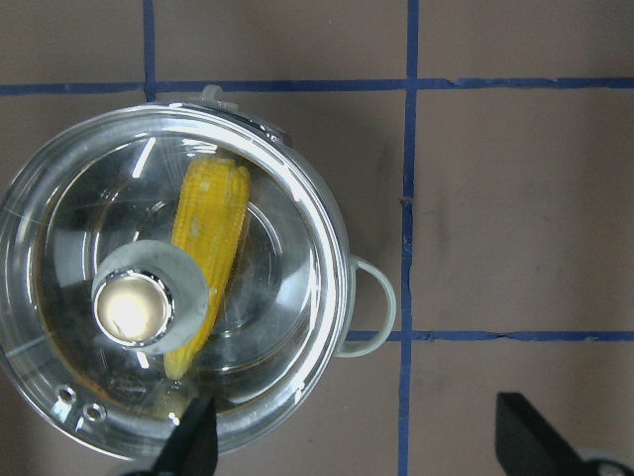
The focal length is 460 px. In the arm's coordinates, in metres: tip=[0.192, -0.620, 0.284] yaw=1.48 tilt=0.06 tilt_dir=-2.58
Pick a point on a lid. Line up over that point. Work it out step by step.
Lid: pixel (288, 288)
Spot straight below the gripper: (345, 313)
Offset right in the picture ≈ -0.048 m
Offset up in the picture ≈ 0.003 m
Picture right, in the arm's axes = (cos(yaw), sin(yaw)) = (cos(1.48), sin(1.48)) = (0.091, 0.996)
Picture up, in the arm's axes = (-sin(yaw), cos(yaw)) = (-0.996, 0.091)
Move = offset right * picture right + offset up * picture up = -0.048 * (0.091, 0.996) + 0.003 * (-0.996, 0.091) = (-0.007, -0.048) m
New position = tip + move = (0.192, -0.620) + (-0.007, -0.048) = (0.185, -0.668) m
Distance to move = sqrt((-0.007)^2 + (-0.048)^2) = 0.049 m
Lined up already (within 0.02 m)? 0.049 >= 0.02, so no
